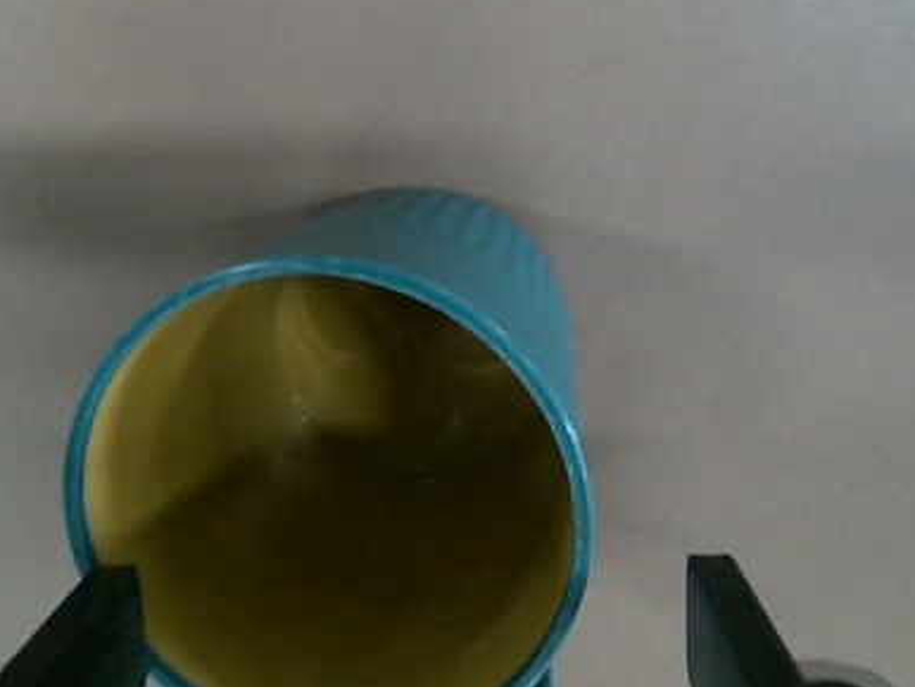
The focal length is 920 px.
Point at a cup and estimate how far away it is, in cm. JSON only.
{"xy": [326, 450], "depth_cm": 22.2}
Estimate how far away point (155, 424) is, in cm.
16.7
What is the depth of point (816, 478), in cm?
22.7
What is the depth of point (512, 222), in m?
0.219
